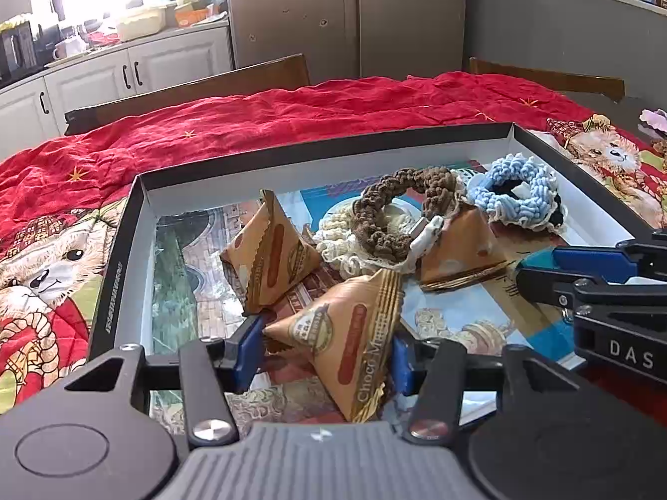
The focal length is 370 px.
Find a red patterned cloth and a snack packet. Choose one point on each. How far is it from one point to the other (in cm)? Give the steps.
Red patterned cloth: at (84, 172), depth ≈ 32.9 cm
Snack packet: at (345, 331), depth ≈ 13.2 cm
Gap across the image ≈ 27.8 cm
Depth gap = 32.9 - 13.2 = 19.7 cm
Total distance = sqrt(gap across the image^2 + depth gap^2) = sqrt(27.8^2 + 19.7^2) = 34.1 cm
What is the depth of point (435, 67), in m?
1.34
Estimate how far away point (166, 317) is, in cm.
18.3
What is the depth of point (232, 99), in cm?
43.5
